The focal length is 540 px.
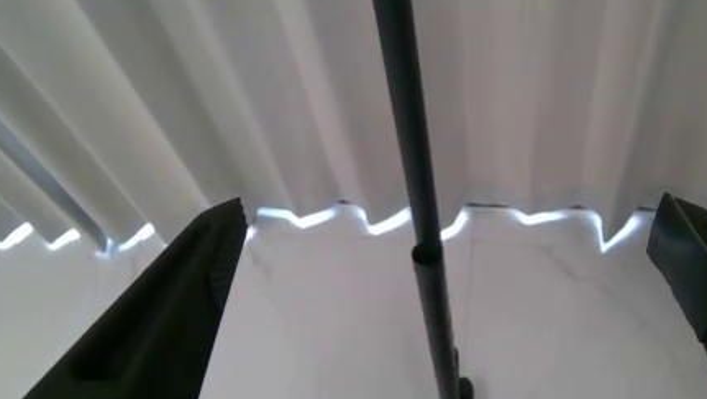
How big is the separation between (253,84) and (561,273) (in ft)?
2.713

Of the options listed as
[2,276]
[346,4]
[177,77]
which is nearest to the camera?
[346,4]

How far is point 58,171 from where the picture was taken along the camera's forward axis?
130.4cm

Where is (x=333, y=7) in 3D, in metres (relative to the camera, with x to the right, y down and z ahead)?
(-0.032, -0.346, 0.992)

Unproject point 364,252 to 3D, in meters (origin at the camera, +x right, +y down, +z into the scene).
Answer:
(0.033, 0.136, 1.367)

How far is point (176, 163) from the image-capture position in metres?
1.326

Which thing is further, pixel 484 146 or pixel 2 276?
pixel 2 276

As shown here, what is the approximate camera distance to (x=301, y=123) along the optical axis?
1.285 m

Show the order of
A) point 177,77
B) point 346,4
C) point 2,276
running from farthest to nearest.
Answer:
point 2,276 → point 177,77 → point 346,4

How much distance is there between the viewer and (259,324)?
1280mm

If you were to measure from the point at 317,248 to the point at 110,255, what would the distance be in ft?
1.868

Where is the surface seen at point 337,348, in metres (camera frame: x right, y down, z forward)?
(-0.035, 0.339, 1.201)

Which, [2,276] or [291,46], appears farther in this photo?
[2,276]

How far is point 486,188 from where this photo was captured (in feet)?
4.435

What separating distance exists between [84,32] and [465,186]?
0.877 meters

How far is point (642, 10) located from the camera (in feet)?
3.006

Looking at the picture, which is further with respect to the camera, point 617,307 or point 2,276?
point 2,276

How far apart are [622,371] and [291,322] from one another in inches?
29.25

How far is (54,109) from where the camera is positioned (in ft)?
3.940

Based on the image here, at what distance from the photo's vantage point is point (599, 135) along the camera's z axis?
1.132 metres

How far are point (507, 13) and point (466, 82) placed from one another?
18.1cm

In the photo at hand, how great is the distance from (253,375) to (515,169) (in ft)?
2.559

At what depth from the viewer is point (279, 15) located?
41.37 inches
